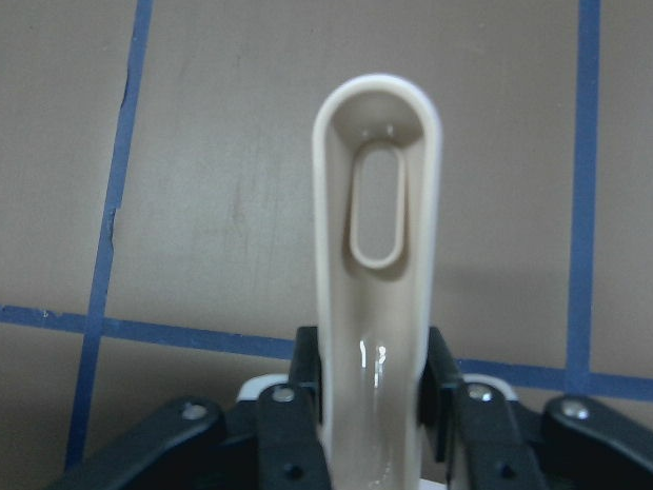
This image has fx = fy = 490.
1. Please tell me whether the spot at <561, 419> or the spot at <181, 189> is farther from the camera.
spot at <181, 189>
2. Need depth of the spot at <611, 18> from the camera. Use m. Digits only.
0.249
3. How far off is the spot at <95, 350> from whoever took this picture? Use m. Digits only.
0.270
4. depth of the spot at <202, 100>
Use m. Digits only.
0.288
5. Is the spot at <548, 25> in excess of 0.14 m from the lens?
yes
6. How far off is the spot at <260, 116> from whoever took this picture? Use m. Digits only.
0.278
